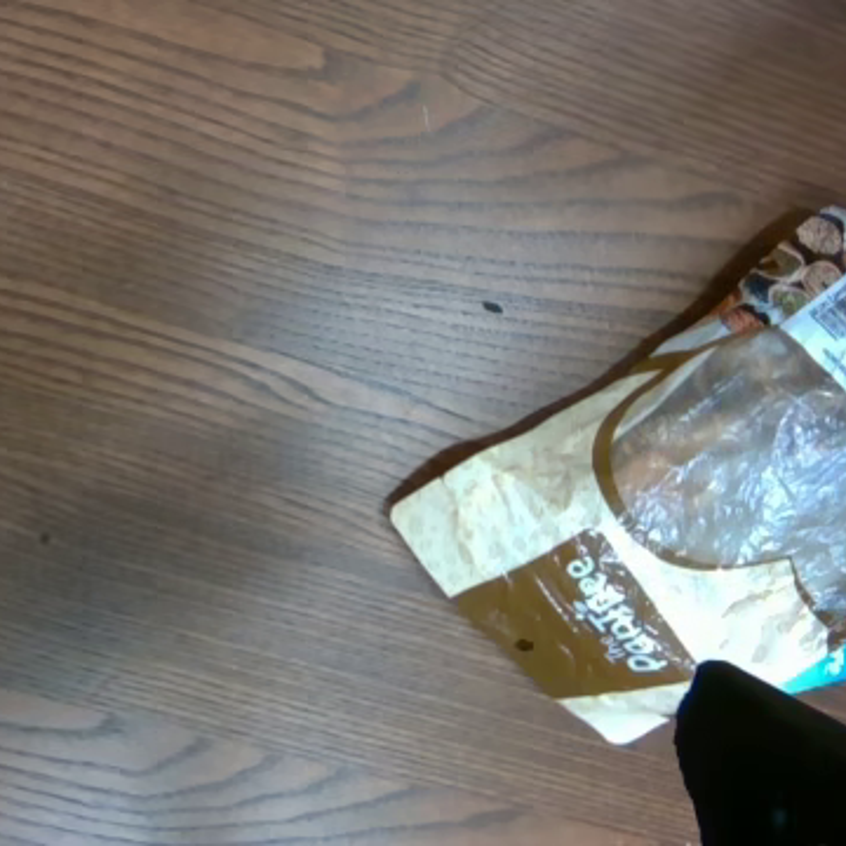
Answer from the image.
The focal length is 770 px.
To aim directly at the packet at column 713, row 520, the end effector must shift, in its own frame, down.
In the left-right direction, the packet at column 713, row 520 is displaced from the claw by 14.8 cm right.
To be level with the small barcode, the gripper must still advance 20.6 cm.
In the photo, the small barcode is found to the right of the gripper.
